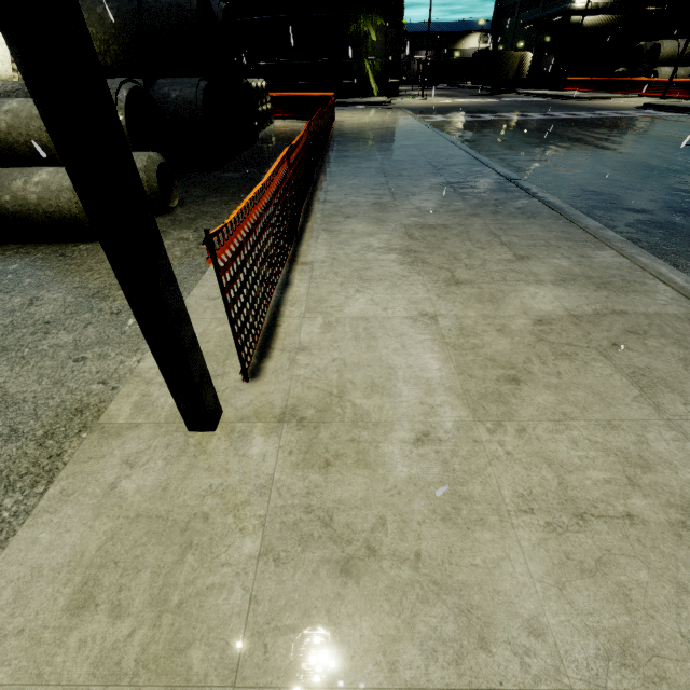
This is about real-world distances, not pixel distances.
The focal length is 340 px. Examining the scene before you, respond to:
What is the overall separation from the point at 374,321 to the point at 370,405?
1.03 metres

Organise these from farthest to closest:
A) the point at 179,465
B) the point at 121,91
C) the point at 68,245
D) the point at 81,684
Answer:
the point at 121,91, the point at 68,245, the point at 179,465, the point at 81,684

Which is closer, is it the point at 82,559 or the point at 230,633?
the point at 230,633

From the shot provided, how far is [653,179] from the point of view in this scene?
318 inches

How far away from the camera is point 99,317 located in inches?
141

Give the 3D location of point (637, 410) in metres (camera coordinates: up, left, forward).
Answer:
(-0.43, -1.95, 2.30)

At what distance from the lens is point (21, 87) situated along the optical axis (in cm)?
651

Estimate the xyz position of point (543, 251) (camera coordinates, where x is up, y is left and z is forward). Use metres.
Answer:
(1.17, -2.50, 4.33)

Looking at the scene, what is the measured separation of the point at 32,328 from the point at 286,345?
2694 millimetres

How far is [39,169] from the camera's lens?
496 cm

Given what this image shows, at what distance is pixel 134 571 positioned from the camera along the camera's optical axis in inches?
62.9

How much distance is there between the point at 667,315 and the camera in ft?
10.4

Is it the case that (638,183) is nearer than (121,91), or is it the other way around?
(121,91)

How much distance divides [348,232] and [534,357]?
319cm

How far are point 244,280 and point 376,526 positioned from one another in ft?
5.81

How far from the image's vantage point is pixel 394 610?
1464mm

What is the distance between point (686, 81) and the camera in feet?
81.5

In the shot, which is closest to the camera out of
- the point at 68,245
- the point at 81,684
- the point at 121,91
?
the point at 81,684

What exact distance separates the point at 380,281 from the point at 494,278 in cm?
126

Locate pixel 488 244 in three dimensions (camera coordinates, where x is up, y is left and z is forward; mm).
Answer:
(1331, -1900, 4555)

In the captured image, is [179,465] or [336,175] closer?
[179,465]

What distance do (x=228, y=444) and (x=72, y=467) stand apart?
89cm

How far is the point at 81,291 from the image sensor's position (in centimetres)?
404
